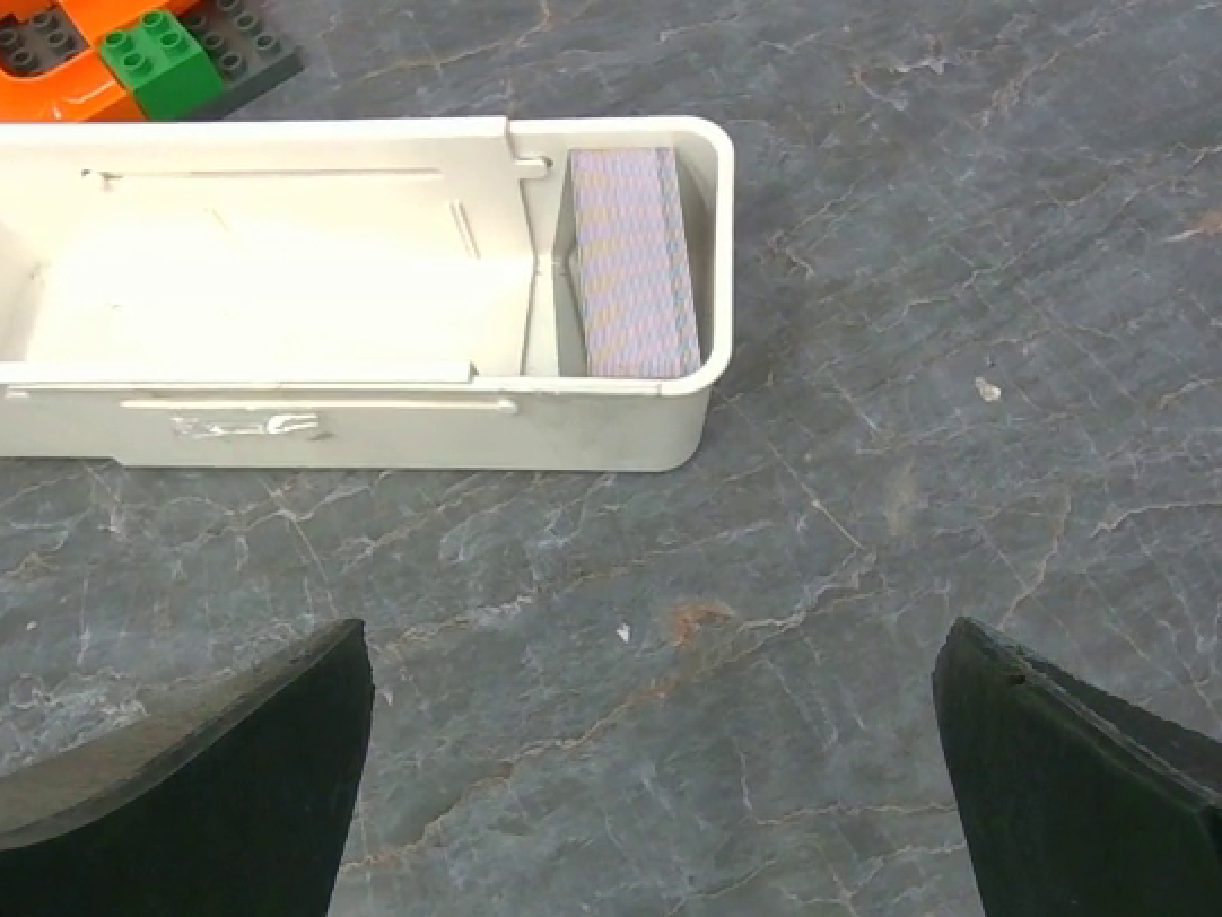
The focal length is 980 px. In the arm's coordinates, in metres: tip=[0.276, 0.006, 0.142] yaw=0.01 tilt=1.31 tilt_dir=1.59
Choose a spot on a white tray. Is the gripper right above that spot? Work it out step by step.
White tray: at (238, 292)
Where the gripper would land: (686, 788)
Error right in the picture: about -0.158 m
Error up in the picture: about 0.176 m
Picture right, in the arm's axes = (cos(yaw), sin(yaw)) = (cos(0.01), sin(0.01)) = (1.000, 0.010)
Picture up, in the arm's axes = (-sin(yaw), cos(yaw)) = (-0.010, 1.000)
Move = error right * picture right + error up * picture up = -0.158 * (1.000, 0.010) + 0.176 * (-0.010, 1.000) = (-0.160, 0.174) m
Goal = tip + move = (0.276, 0.006) + (-0.160, 0.174) = (0.116, 0.180) m
Length of the move = sqrt((-0.160)^2 + 0.174^2) = 0.236 m
Lined up (within 0.02 m)? 0.236 >= 0.02, so no
